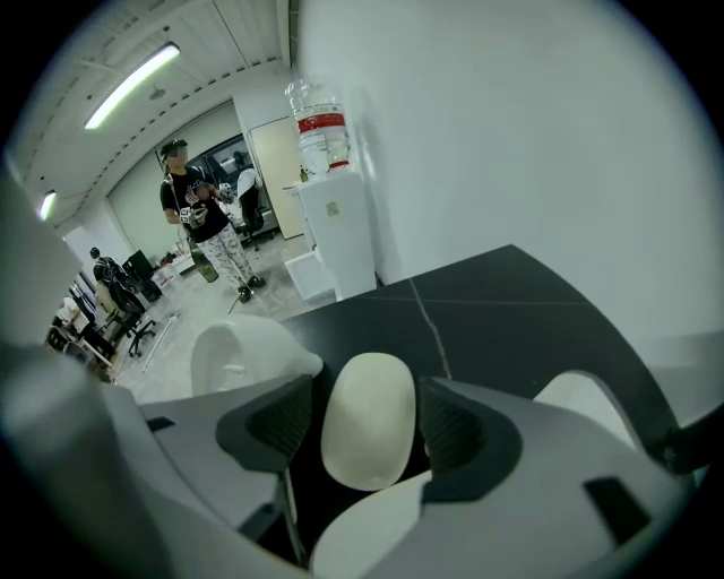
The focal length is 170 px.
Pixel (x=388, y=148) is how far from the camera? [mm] 487 mm
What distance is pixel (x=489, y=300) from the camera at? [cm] 16.7 cm
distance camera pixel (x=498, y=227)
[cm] 25.6 cm
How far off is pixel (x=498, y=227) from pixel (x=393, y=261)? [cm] 61.7 cm
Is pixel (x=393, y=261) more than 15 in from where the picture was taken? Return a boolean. true
